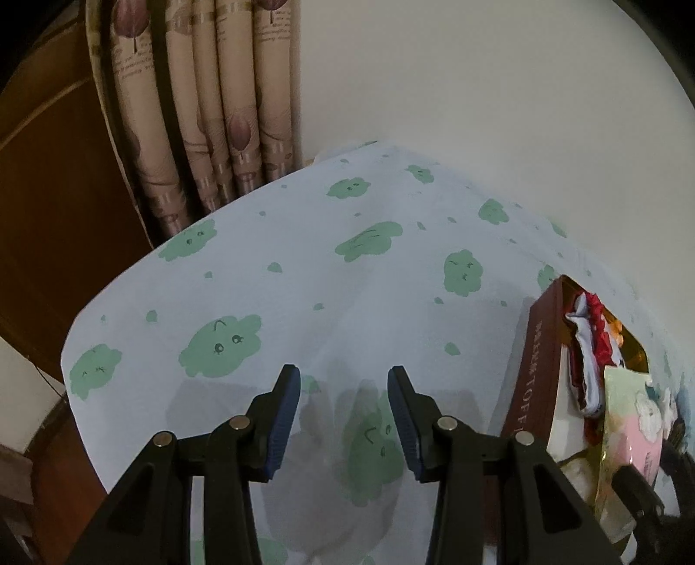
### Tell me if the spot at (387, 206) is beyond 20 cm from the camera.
yep

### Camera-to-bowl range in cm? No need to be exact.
The camera can't see the bowl from here.

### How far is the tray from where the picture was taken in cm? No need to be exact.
16 cm

